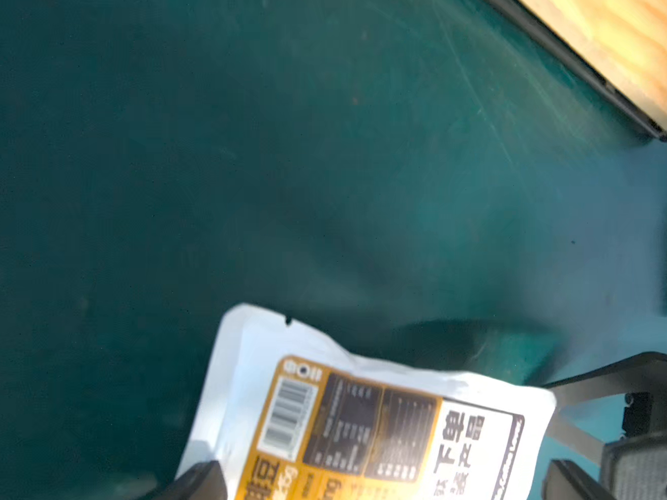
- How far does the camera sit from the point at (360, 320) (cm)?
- 11.3cm
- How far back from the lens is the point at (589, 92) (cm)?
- 14.7cm
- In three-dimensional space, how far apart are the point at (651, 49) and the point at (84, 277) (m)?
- 0.229m
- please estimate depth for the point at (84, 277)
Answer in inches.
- 3.3in
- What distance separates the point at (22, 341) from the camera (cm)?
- 8.2cm
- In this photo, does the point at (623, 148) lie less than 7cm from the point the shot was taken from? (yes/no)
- No
